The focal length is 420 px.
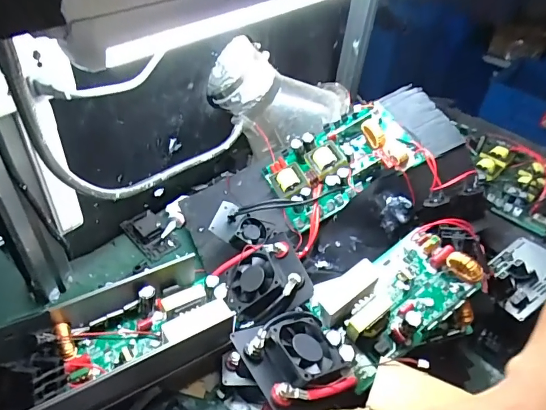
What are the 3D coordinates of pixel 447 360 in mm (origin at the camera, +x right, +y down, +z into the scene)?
(215, 192, 522)

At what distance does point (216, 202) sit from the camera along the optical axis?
645 millimetres

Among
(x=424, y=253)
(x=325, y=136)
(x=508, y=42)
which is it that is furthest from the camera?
(x=508, y=42)

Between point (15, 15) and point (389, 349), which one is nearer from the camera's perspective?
point (15, 15)

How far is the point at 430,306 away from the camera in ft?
1.521

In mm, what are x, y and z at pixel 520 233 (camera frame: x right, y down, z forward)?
(378, 43, 646)

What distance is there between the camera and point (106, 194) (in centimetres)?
45.7

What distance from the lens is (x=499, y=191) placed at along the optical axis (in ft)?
2.201

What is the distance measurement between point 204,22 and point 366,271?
1.048ft

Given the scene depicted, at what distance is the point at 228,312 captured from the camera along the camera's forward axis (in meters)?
0.446

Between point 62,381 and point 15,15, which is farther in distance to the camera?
point 62,381

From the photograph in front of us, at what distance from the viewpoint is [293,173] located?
1.969 ft

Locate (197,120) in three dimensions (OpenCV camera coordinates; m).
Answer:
(-0.120, -0.133, 0.659)

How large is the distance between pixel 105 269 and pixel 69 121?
214 millimetres

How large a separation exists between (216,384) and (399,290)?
23.6 centimetres

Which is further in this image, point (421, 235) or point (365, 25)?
point (365, 25)

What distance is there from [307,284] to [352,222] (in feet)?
0.447

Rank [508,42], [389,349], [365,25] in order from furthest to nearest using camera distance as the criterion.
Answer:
1. [508,42]
2. [365,25]
3. [389,349]

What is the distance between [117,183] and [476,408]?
531 millimetres

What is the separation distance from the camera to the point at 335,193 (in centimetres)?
57.7

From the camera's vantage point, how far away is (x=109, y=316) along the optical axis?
45.5 cm

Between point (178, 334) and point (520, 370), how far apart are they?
292 mm

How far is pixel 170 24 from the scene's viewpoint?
11.31 inches
